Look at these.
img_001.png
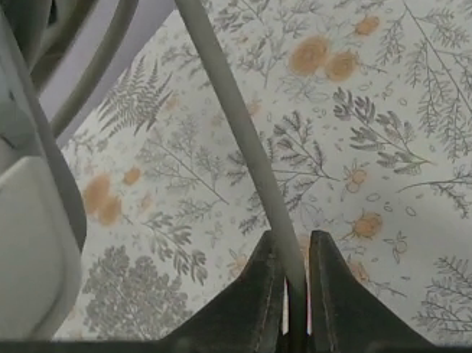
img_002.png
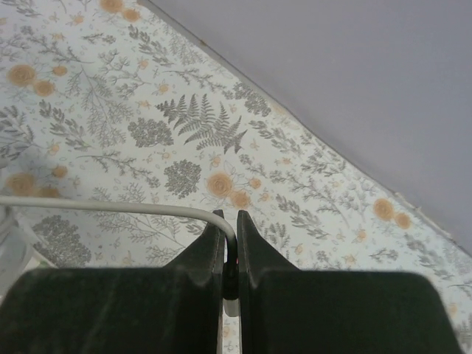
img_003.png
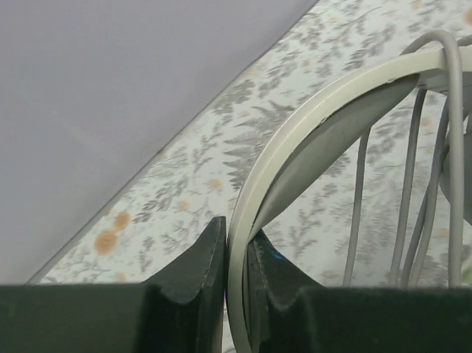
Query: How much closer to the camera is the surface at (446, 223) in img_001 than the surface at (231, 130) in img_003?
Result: 20.0 centimeters.
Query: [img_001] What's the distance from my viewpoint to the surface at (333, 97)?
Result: Approximately 43.3 centimeters.
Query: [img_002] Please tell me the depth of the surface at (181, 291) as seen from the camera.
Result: Approximately 3.5 centimeters.
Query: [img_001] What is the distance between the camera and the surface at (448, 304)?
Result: Approximately 30.5 centimeters.
